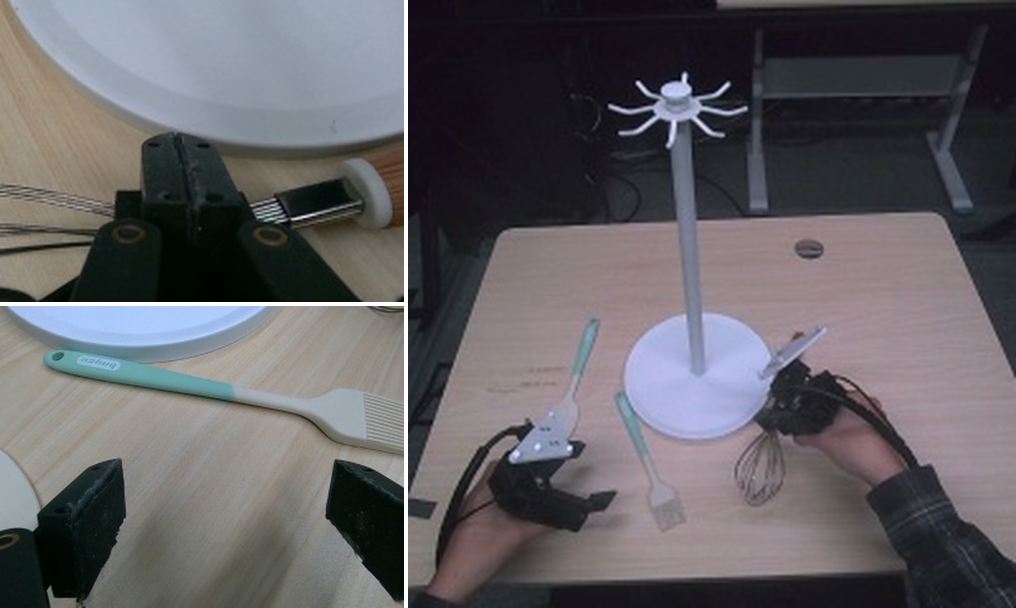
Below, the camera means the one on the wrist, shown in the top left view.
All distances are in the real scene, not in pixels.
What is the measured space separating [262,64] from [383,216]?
0.180ft

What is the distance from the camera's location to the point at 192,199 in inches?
3.07

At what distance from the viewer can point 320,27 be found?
138 mm

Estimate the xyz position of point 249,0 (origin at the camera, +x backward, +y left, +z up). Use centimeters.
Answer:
(-14.0, -1.5, 5.0)

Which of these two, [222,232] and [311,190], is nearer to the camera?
[222,232]

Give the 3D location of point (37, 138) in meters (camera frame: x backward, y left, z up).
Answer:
(-0.133, 0.055, 0.004)

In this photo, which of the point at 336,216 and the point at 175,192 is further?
the point at 336,216

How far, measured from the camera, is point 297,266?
0.07m

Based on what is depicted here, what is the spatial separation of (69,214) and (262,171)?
6.2 centimetres

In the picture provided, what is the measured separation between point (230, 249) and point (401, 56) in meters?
0.09

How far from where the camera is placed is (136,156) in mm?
134

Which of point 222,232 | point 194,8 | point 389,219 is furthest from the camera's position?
point 194,8

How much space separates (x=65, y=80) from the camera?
139 mm

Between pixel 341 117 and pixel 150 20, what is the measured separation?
0.07 m

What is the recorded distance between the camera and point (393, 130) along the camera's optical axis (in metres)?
0.13

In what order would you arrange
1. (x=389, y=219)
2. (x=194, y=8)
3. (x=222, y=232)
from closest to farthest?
(x=222, y=232), (x=389, y=219), (x=194, y=8)

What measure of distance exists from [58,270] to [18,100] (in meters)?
0.06

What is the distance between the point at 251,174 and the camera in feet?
0.44

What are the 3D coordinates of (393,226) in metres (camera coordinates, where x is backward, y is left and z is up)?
(-0.121, -0.050, -0.020)

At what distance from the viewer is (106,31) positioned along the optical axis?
0.13 metres

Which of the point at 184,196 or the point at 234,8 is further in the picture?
the point at 234,8

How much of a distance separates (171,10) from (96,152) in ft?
0.17

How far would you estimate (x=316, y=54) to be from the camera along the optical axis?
135 mm
